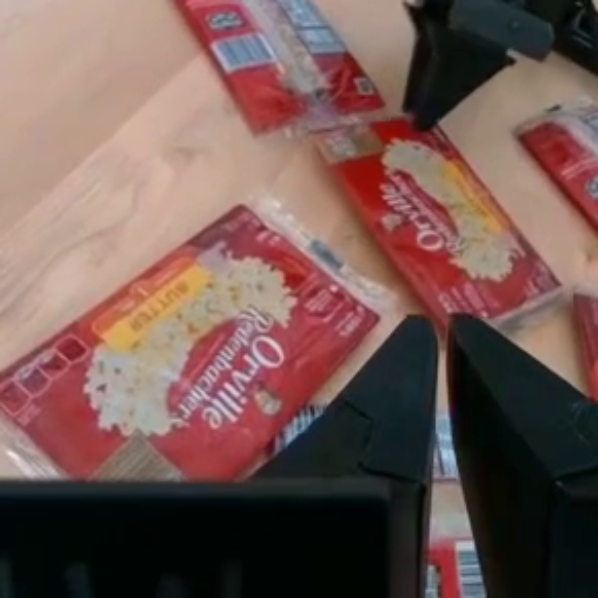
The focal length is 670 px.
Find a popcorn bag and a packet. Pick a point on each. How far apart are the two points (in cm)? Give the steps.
Popcorn bag: at (272, 42), depth ≈ 46.0 cm
Packet: at (477, 272), depth ≈ 39.8 cm
Difference in the image plane ≈ 20.4 cm
Depth difference = 46.0 − 39.8 = 6.2 cm
Straight-line distance = √(difference in the image plane² + depth difference²) = √(20.4² + 6.2²) = 21.3 cm
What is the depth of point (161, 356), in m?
0.305
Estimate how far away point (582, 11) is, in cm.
61.1
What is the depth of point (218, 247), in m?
0.350
